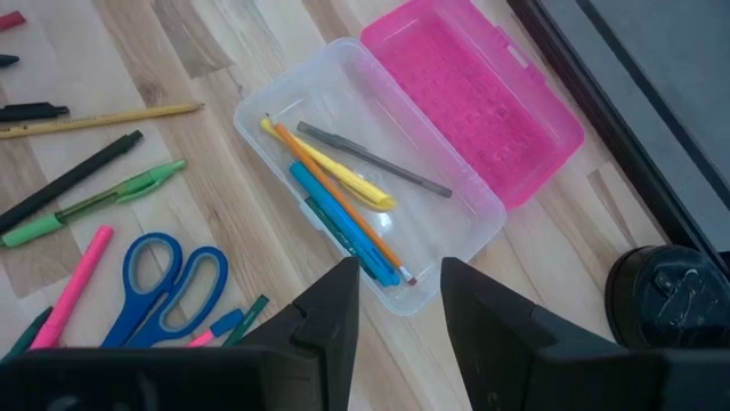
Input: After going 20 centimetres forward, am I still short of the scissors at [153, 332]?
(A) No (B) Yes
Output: (A)
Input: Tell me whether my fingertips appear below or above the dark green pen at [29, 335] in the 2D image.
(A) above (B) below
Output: (A)
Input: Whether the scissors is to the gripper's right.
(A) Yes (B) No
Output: (B)
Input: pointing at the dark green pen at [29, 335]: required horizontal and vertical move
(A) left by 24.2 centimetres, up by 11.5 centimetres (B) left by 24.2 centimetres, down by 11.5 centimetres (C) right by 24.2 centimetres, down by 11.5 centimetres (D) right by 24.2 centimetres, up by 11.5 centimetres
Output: (B)
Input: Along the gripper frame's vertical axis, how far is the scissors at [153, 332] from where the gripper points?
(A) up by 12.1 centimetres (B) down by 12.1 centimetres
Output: (B)
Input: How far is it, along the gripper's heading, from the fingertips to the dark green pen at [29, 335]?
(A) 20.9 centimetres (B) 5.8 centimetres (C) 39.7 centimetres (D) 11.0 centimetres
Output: (D)
